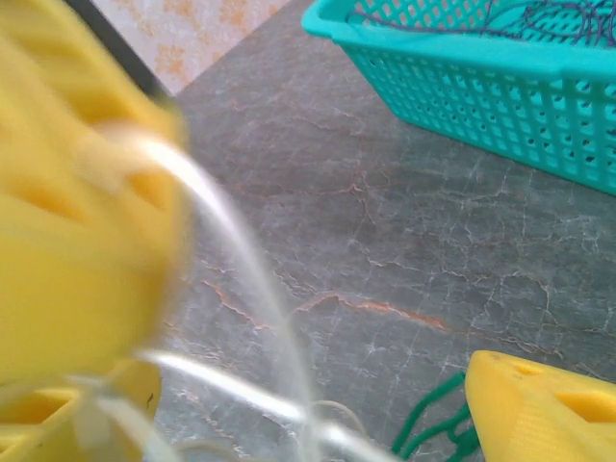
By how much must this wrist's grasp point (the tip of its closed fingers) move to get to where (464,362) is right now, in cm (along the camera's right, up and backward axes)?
(7.5, -3.1, -9.1)

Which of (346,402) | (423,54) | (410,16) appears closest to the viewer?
(423,54)

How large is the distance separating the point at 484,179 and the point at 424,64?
8.7cm

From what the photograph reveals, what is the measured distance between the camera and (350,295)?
0.236 m

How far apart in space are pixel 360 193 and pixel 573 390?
8.79 inches

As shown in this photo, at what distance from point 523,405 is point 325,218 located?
22.1 cm

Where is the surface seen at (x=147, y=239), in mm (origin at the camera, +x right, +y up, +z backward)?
(-19, -1, -42)

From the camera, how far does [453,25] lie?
1.052 feet

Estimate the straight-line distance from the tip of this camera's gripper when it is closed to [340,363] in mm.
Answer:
126

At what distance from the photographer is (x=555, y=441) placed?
0.062 meters

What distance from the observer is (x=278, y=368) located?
0.741 ft

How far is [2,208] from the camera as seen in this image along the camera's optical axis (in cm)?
3.3

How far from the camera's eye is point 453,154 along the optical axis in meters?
0.270

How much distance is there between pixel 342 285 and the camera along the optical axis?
0.797 ft

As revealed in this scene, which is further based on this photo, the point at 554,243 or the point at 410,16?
the point at 410,16

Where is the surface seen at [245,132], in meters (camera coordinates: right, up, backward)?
(-0.075, 0.108, -0.425)

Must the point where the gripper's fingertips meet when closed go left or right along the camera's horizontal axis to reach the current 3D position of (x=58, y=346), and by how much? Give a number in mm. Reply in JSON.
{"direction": "left", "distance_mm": 27}

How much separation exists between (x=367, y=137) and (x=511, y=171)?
124 mm

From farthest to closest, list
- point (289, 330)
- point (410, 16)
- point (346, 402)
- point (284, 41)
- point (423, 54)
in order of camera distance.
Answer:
point (284, 41) → point (410, 16) → point (289, 330) → point (346, 402) → point (423, 54)

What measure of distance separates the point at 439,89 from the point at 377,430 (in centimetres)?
19.2

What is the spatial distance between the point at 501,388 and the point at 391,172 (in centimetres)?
22.2

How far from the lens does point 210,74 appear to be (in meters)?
0.592

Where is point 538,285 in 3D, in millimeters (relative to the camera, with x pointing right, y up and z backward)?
(116, -29, -191)

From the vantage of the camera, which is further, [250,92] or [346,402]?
[250,92]

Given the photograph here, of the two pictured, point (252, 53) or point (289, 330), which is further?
point (252, 53)

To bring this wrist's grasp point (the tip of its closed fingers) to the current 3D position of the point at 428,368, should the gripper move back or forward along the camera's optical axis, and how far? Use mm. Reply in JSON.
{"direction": "forward", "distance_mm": 96}

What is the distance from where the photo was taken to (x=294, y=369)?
0.727 ft
